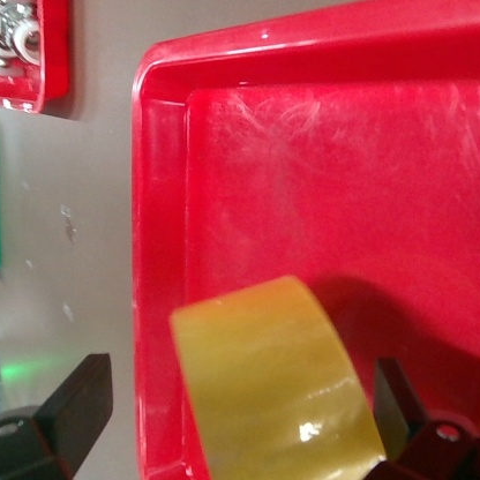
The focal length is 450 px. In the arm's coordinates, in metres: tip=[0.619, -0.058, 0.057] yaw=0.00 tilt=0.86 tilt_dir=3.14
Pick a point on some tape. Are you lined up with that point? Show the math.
Tape: at (274, 389)
Where the gripper would land if lowered vertically: (246, 367)
Offset right in the picture ≈ 0.022 m
Offset up in the picture ≈ 0.002 m
Picture right, in the arm's axes = (cos(yaw), sin(yaw)) = (cos(0.00), sin(0.00)) = (1.000, 0.000)
Picture up, in the arm's axes = (-sin(yaw), cos(yaw)) = (0.000, 1.000)
Move = offset right × picture right + offset up × picture up = 0.022 × (1.000, 0.000) + 0.002 × (0.000, 1.000) = (0.022, 0.002) m
Goal = tip + move = (0.619, -0.058) + (0.022, 0.002) = (0.641, -0.056) m
Distance to move = √(0.022² + 0.002²) = 0.022 m
Lined up (within 0.02 m)? 0.022 ≥ 0.02, so no
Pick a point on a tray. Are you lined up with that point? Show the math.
Tray: at (389, 181)
Where the gripper would land if lowered vertically: (246, 367)
Offset right in the picture ≈ 0.021 m
Offset up in the picture ≈ 0.066 m
Picture right, in the arm's axes = (cos(yaw), sin(yaw)) = (cos(0.00), sin(0.00)) = (1.000, 0.000)
Picture up, in the arm's axes = (-sin(yaw), cos(yaw)) = (0.000, 1.000)
Move = offset right × picture right + offset up × picture up = 0.021 × (1.000, 0.000) + 0.066 × (0.000, 1.000) = (0.021, 0.066) m
Goal = tip + move = (0.619, -0.058) + (0.021, 0.066) = (0.640, 0.008) m
Distance to move = √(0.021² + 0.066²) = 0.069 m
Lined up (within 0.02 m)? 0.069 ≥ 0.02, so no
